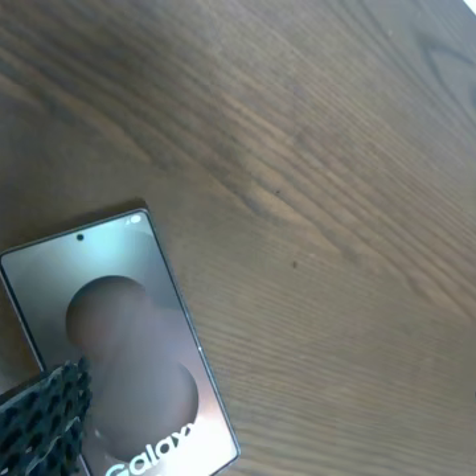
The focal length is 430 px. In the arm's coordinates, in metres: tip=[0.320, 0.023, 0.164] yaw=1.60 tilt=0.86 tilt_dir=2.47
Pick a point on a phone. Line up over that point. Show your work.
Phone: at (89, 282)
Where the gripper would land: (106, 340)
Error right in the image ≈ -0.011 m
Error up in the image ≈ 0.030 m
Image right, in the arm's axes = (cos(yaw), sin(yaw)) = (cos(1.60), sin(1.60)) = (-0.029, 1.000)
Image up, in the arm's axes = (-sin(yaw), cos(yaw)) = (-1.000, -0.029)
Move = error right × image right + error up × image up = -0.011 × (-0.029, 1.000) + 0.030 × (-1.000, -0.029) = (-0.030, -0.012) m
Goal = tip + move = (0.320, 0.023) + (-0.030, -0.012) = (0.290, 0.011) m
Distance to move = √((-0.030)² + (-0.012)²) = 0.032 m
Lined up before the move (within 0.02 m)? 0.032 ≥ 0.02, so no
